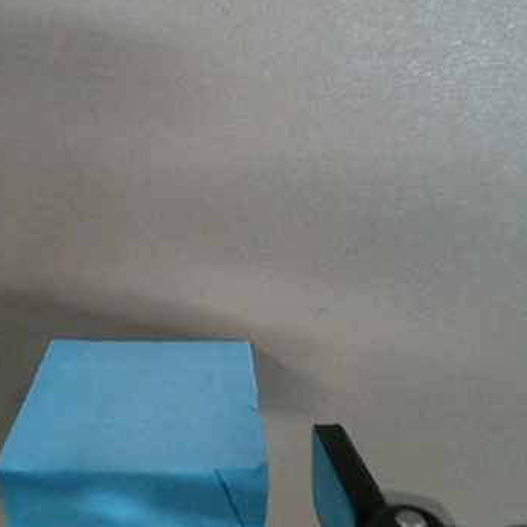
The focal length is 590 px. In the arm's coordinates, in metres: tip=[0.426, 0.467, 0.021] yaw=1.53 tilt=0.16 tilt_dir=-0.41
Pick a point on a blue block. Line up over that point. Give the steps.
Blue block: at (133, 465)
Going straight down, the gripper lands at: (140, 439)
Error right in the image ≈ 0.003 m
Error up in the image ≈ 0.018 m (measured parallel to the ground, though from here the point appears below the landing spot)
Image right, in the arm's axes = (cos(yaw), sin(yaw)) = (cos(1.53), sin(1.53)) = (0.041, 0.999)
Image up, in the arm's axes = (-sin(yaw), cos(yaw)) = (-0.999, 0.041)
Move = error right × image right + error up × image up = 0.003 × (0.041, 0.999) + 0.018 × (-0.999, 0.041) = (-0.018, 0.004) m
Goal = tip + move = (0.426, 0.467) + (-0.018, 0.004) = (0.408, 0.471) m
Length of the move = √((-0.018)² + 0.004²) = 0.018 m
Lined up before the move (within 0.02 m)? 0.018 < 0.02, so yes
